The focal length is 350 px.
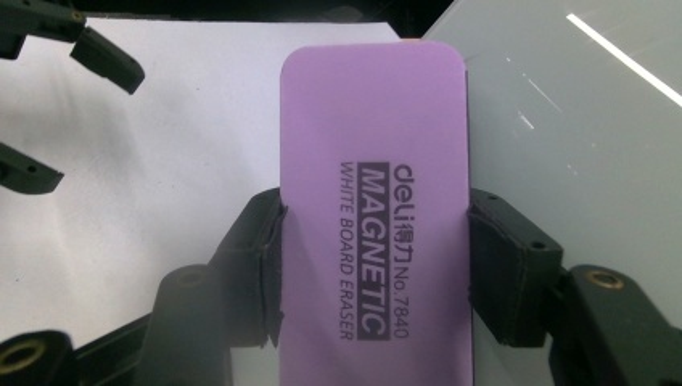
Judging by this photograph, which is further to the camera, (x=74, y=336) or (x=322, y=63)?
(x=74, y=336)

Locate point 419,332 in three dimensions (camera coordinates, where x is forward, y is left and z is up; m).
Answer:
(0.087, -0.020, -0.034)

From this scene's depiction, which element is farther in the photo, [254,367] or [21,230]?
[21,230]

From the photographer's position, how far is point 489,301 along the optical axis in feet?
0.263

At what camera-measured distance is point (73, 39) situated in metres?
0.215

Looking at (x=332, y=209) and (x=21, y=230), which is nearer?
(x=332, y=209)

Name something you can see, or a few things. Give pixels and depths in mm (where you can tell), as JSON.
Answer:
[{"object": "board", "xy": [579, 121]}, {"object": "eraser", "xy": [373, 200], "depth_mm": 89}]

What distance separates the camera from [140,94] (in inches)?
11.48

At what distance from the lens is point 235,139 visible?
29.5 cm

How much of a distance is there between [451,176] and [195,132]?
0.826 feet

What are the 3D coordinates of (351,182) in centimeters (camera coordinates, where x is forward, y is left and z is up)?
(9.0, -0.3, 0.3)

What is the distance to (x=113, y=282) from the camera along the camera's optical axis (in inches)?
8.21

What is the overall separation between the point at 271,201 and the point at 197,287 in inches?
1.28

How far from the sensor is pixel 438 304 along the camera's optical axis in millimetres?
87

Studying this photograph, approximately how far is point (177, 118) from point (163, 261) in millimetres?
127

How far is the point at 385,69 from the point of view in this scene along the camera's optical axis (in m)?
0.090

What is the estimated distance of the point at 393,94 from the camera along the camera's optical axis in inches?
3.53

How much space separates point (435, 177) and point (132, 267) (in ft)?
0.675
